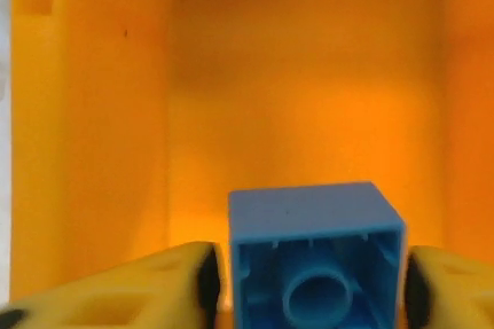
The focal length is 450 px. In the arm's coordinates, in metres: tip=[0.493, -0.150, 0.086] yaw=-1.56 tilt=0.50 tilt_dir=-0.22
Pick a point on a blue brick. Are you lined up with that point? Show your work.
Blue brick: pixel (314, 225)
Going straight down, the gripper lands at: (312, 267)
Error right in the image ≈ 0.000 m
Error up in the image ≈ 0.011 m
Image right, in the arm's axes = (cos(yaw), sin(yaw)) = (cos(-1.56), sin(-1.56)) = (0.011, -1.000)
Image up, in the arm's axes = (-sin(yaw), cos(yaw)) = (1.000, 0.011)
Move = error right × image right + error up × image up = 0.000 × (0.011, -1.000) + 0.011 × (1.000, 0.011) = (0.011, 0.000) m
New position = tip + move = (0.493, -0.150) + (0.011, 0.000) = (0.504, -0.150) m
Length of the move = √(0.011² + 0.000²) = 0.011 m
Lined up (within 0.02 m)? 0.011 < 0.02, so yes
